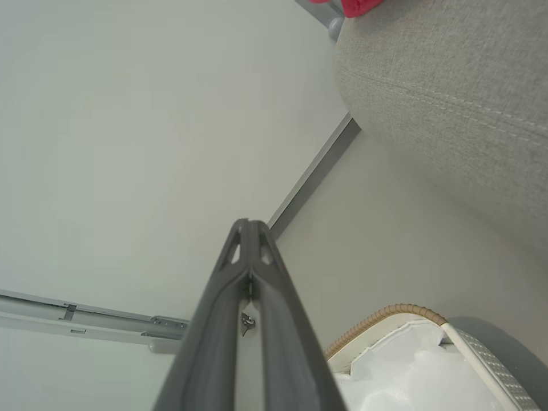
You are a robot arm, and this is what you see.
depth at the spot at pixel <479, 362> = 0.279 metres
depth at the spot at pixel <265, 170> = 0.664 metres
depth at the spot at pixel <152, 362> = 0.699 metres
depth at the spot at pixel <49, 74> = 0.443 metres
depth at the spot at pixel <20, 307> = 0.624 metres
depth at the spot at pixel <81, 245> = 0.641 metres
